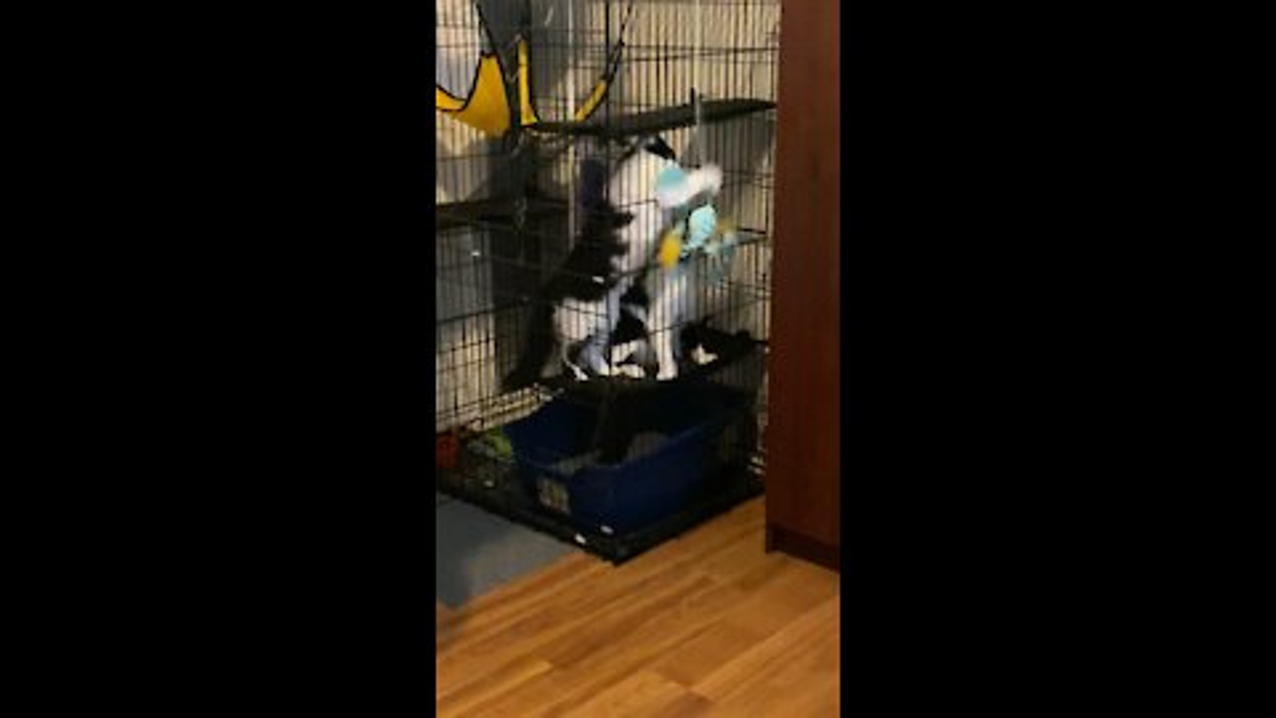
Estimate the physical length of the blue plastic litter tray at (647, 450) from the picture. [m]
~0.44m.

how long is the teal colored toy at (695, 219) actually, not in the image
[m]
~0.21m.

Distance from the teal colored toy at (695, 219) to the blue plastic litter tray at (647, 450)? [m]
~0.42m.

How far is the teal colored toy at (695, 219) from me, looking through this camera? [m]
~3.34m.

